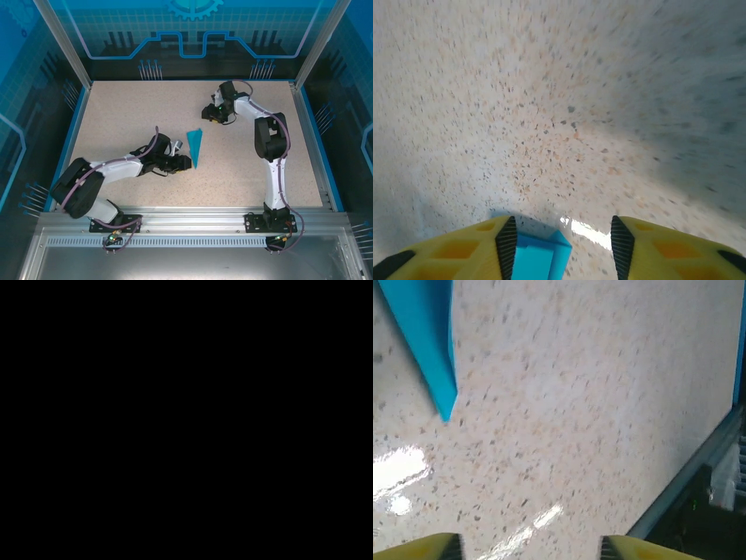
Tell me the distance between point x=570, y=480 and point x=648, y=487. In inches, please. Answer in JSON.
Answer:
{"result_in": 5.5}
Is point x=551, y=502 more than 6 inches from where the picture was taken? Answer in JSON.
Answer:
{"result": true}
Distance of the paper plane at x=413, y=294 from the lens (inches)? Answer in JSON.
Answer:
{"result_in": 4.8}
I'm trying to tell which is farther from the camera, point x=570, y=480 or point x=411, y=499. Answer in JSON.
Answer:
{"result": "point x=570, y=480"}
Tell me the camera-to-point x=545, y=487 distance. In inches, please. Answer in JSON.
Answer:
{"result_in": 8.3}
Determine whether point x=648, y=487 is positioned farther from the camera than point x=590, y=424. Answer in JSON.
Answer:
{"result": true}
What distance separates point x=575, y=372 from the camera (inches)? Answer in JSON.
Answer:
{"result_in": 8.5}
